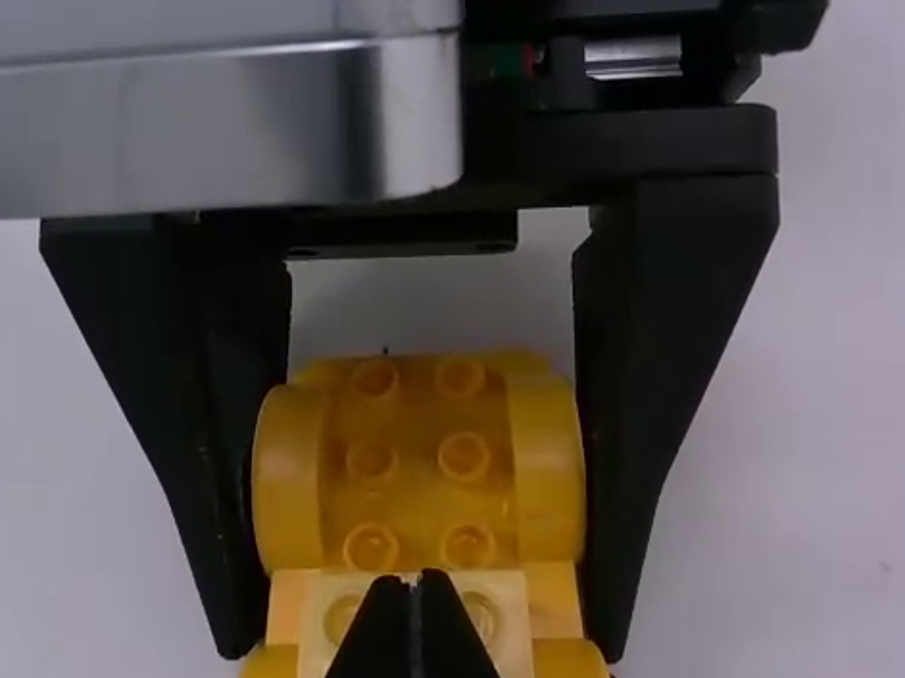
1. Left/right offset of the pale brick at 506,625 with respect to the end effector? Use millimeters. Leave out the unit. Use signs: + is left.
-13
